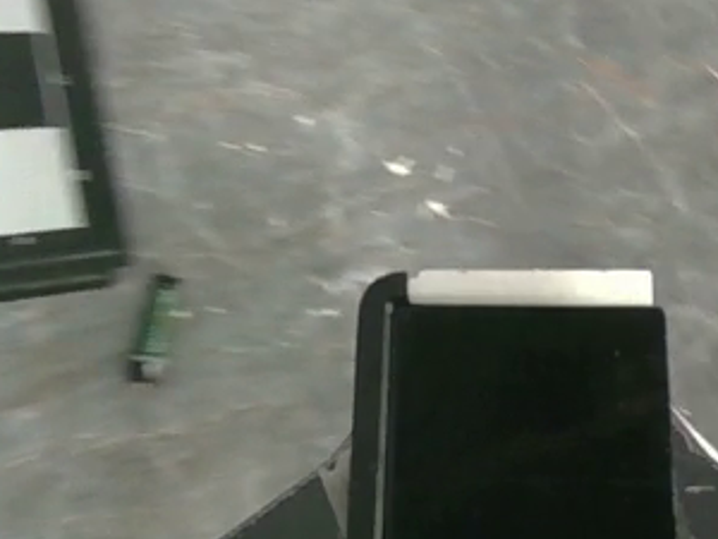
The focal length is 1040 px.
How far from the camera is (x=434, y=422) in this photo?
76 millimetres

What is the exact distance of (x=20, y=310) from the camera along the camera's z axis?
39.4 centimetres

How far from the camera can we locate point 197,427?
40.7 cm

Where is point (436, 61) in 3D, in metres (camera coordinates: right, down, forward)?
(0.038, -0.098, 0.489)

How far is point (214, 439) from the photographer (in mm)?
408

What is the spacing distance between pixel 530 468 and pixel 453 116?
42.2 cm

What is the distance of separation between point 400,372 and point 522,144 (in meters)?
0.43

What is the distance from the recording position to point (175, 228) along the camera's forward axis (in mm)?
422

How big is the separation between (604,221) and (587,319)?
442 mm

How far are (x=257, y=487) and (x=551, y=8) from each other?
0.28m

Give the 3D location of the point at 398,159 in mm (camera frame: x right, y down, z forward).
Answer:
(19, -49, 467)

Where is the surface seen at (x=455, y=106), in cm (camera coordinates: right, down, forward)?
(4.7, -7.7, 48.7)

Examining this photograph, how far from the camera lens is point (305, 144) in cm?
45.2

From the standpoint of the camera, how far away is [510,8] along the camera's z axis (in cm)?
51.4

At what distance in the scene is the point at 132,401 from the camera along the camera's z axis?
1.316 feet

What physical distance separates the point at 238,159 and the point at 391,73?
0.283ft

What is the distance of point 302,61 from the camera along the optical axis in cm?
46.2
